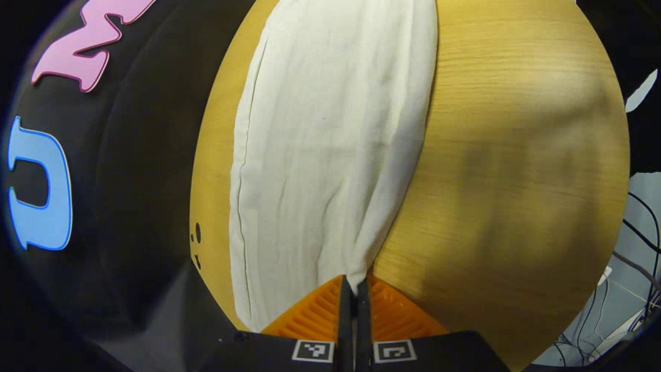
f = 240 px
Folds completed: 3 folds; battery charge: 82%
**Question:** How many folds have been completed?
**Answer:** 3 folds

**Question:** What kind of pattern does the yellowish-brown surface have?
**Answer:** Wood grain

**Question:** What's the depth of the table at x=520, y=146 in this frame in inches? No need to be exact. Just the number.
**Answer:** 3

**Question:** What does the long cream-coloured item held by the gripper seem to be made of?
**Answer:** Fabric

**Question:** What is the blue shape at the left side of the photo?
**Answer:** It is a blue letter U.

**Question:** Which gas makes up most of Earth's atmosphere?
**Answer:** Nitrogen

